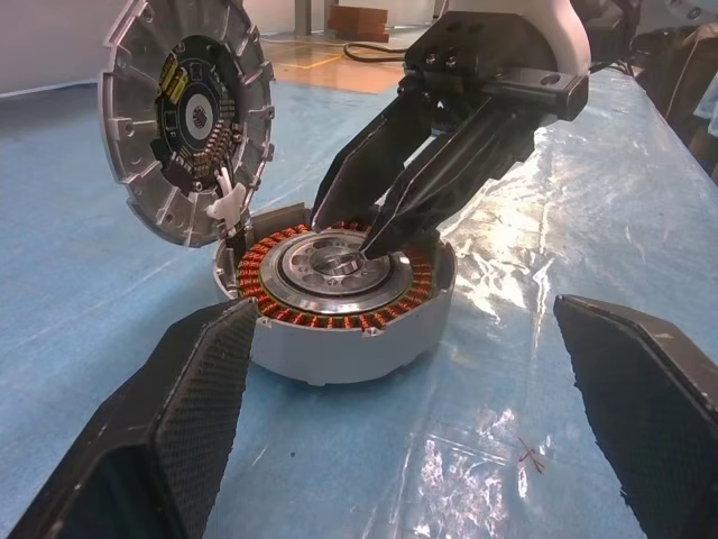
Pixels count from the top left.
I'd like to know the distance between the point at (38, 465) and the motor housing @ (337, 325). (Unit: mm)
Answer: The distance is about 106 millimetres.
For this image, determine the depth of the point at (246, 164). (Unit: mm)
Answer: Approximately 187 millimetres.
In this picture, how far from the camera is the point at (213, 171) in mm?
Answer: Looks like 172 millimetres.
What is the distance between the point at (213, 171) and the point at (236, 182), measured point to point in mm?
Answer: Roughly 13 millimetres.
